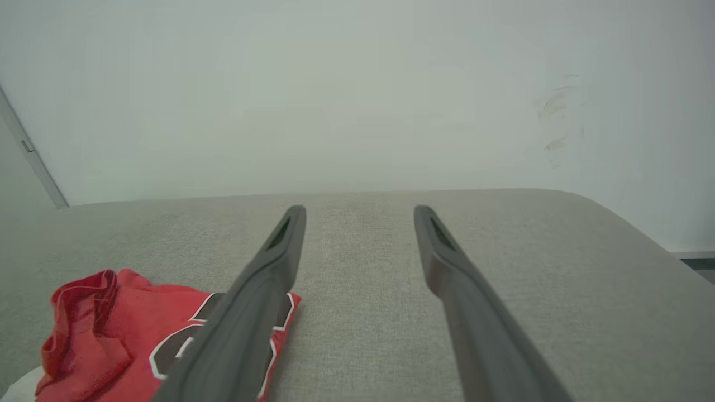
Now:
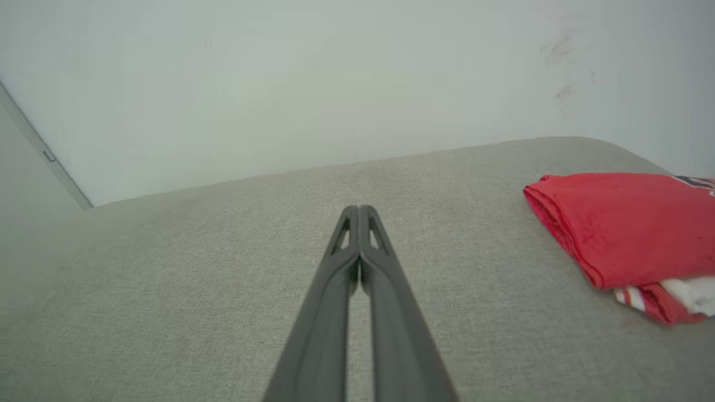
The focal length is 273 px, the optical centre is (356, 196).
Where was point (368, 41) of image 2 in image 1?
[371, 75]
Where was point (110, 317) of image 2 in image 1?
hidden
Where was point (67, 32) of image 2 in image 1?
[69, 26]
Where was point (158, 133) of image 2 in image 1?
[147, 138]
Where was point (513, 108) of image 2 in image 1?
[505, 154]
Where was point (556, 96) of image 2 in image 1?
[546, 148]
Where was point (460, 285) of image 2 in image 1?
[441, 347]
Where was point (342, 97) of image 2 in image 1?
[339, 125]
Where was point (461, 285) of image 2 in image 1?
[442, 347]
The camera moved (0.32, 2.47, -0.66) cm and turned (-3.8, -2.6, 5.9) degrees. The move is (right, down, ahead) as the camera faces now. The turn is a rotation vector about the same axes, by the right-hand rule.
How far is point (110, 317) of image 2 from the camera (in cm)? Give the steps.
Same point in image 1: hidden, so can't triangulate
Depth ~ 26.2 cm
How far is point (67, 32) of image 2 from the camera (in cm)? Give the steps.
Same point in image 1: (69, 26)
Lens distortion: too large to triangulate
Depth ~ 61.2 cm
